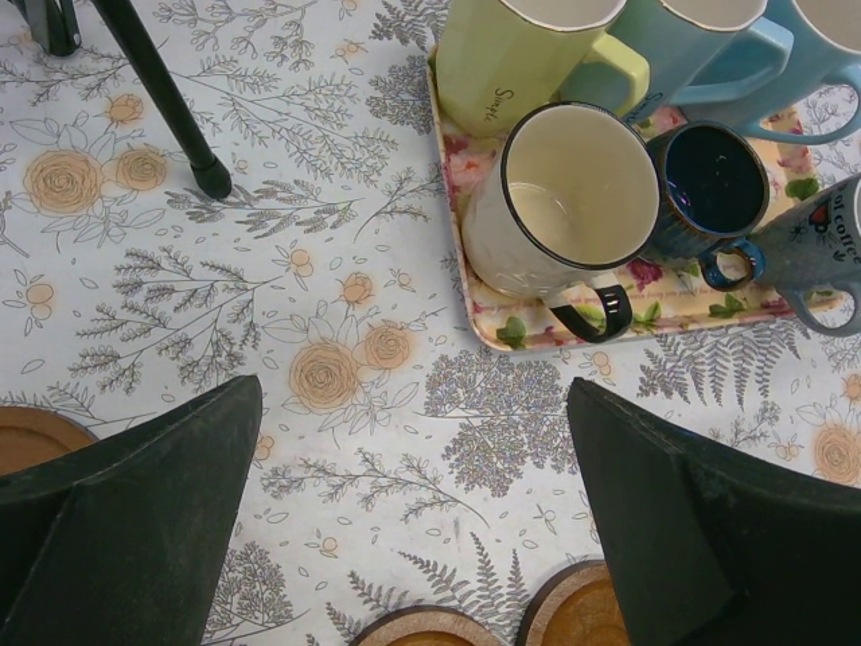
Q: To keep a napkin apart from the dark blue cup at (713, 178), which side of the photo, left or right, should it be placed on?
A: Left.
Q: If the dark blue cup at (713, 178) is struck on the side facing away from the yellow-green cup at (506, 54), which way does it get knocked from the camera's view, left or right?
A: Left.
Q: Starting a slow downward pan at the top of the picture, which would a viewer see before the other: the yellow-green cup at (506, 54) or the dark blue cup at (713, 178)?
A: The yellow-green cup.
